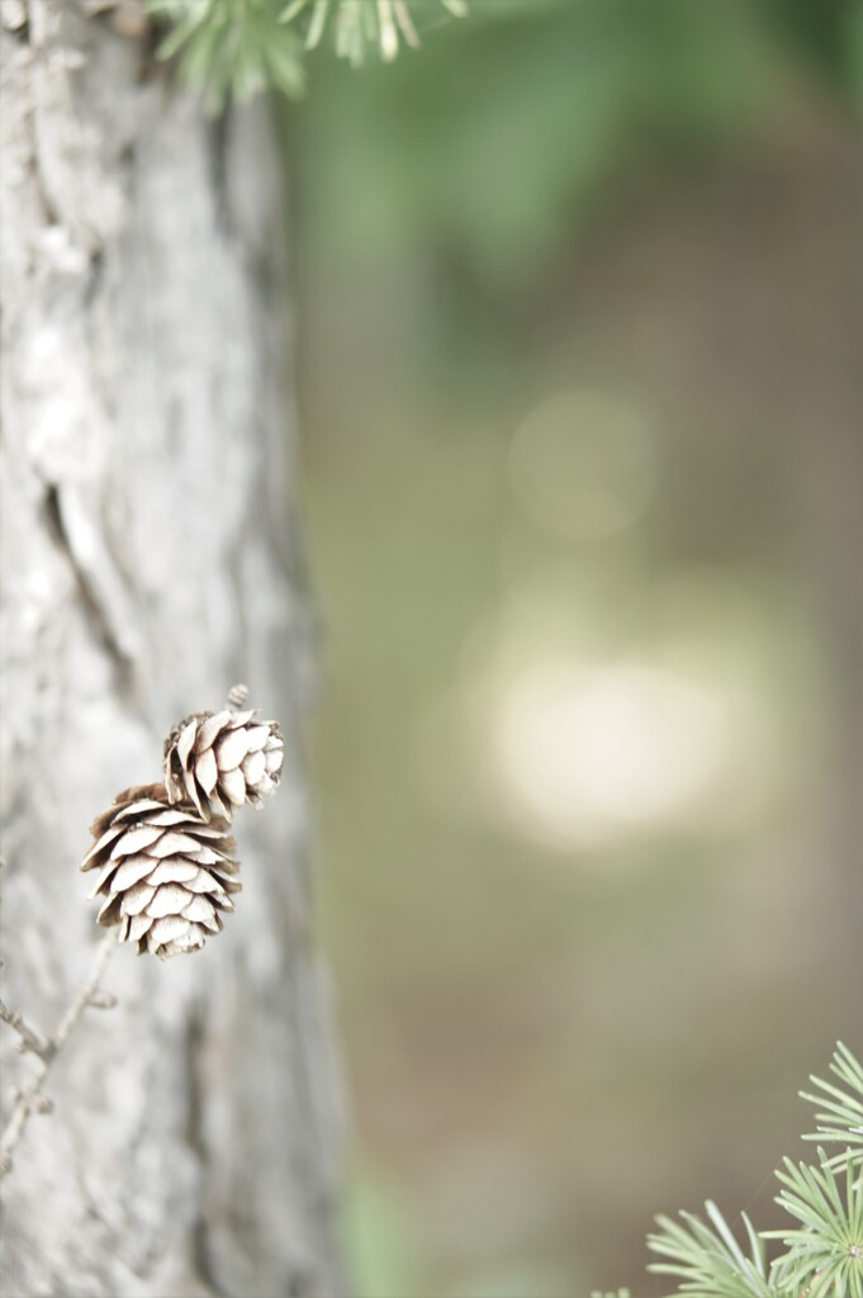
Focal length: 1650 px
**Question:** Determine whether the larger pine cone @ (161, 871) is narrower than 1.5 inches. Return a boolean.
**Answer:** True

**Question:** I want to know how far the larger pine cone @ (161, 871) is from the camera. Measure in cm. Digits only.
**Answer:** 24.7

